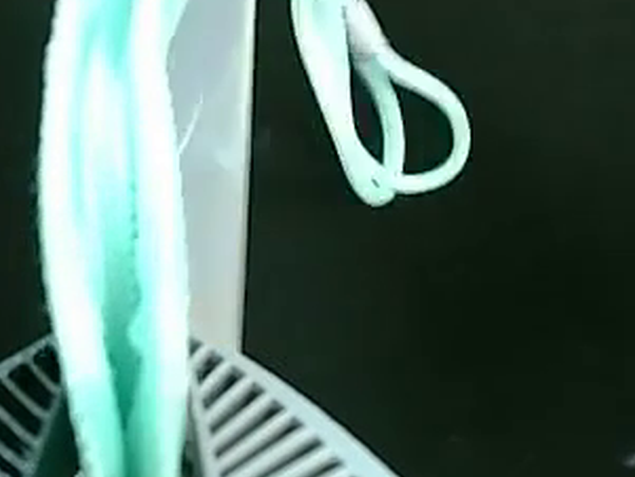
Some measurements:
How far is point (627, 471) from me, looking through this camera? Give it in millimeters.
About 276 millimeters from the camera.
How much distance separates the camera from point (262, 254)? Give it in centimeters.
Around 30.4 centimeters.
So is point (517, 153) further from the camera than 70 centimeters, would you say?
no
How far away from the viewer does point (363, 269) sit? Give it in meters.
The depth is 0.299 meters.
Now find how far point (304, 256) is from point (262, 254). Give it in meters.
Somewhere around 0.014 meters.
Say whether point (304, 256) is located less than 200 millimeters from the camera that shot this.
no
